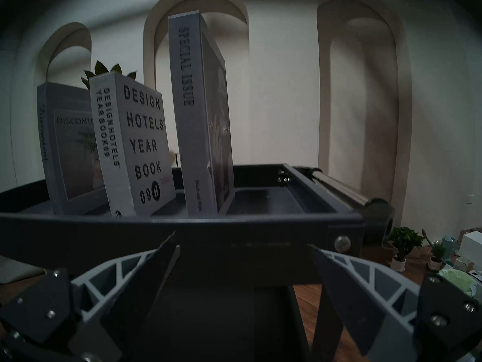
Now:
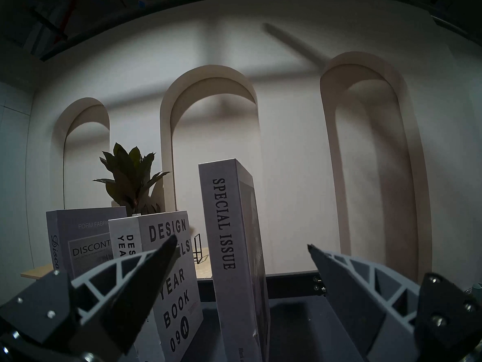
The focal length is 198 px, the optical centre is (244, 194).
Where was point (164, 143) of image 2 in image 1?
[147, 62]
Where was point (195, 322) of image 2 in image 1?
[167, 195]
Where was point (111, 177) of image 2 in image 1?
hidden
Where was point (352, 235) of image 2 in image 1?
[330, 171]
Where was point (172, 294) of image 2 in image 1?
[144, 155]
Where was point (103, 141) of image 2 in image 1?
[84, 64]
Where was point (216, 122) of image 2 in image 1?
hidden
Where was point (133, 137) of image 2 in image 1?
[115, 56]
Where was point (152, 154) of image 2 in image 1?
[134, 73]
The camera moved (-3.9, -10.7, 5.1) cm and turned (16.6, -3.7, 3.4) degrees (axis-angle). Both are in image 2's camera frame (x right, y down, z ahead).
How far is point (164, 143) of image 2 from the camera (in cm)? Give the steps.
Same point in image 1: (147, 62)
Lens distortion: too large to triangulate
Depth by eye ~ 161.5 cm
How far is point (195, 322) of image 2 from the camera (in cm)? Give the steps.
Same point in image 1: (167, 195)
Lens distortion: too large to triangulate
Depth by eye ~ 33.6 cm
